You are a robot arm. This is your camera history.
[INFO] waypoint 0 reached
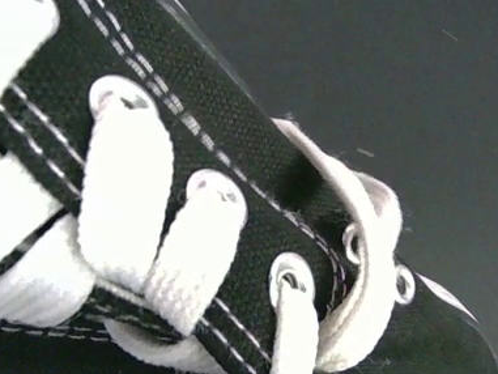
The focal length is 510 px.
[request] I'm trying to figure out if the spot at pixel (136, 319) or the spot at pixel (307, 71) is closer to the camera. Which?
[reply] The spot at pixel (136, 319), I think.
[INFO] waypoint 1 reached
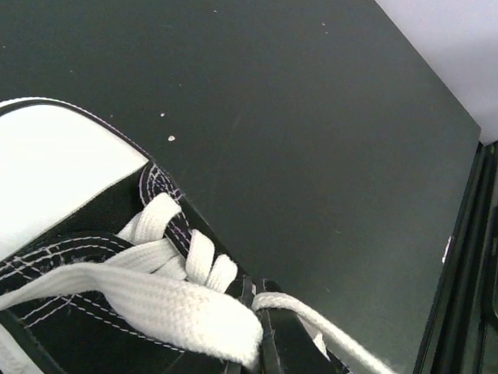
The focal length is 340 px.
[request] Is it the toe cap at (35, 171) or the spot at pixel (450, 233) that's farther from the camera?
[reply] The spot at pixel (450, 233) sits farther back.
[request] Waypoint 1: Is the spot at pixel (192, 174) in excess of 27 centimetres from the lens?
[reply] nope
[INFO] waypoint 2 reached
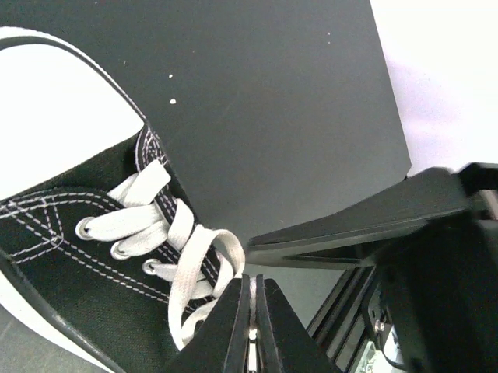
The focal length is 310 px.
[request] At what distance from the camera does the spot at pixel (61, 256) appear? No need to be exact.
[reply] Approximately 12 centimetres.
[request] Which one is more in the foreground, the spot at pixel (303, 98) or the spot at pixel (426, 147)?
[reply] The closer one is the spot at pixel (303, 98).
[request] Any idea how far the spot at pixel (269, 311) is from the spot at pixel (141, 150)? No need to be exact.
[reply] Estimated: 9 centimetres.
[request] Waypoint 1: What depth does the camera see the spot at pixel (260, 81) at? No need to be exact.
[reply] Close to 28 centimetres.
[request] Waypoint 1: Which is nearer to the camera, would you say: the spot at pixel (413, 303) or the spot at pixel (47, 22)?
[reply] The spot at pixel (47, 22) is the nearer one.
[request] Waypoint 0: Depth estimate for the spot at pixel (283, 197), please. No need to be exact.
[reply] I'd say 9 centimetres.
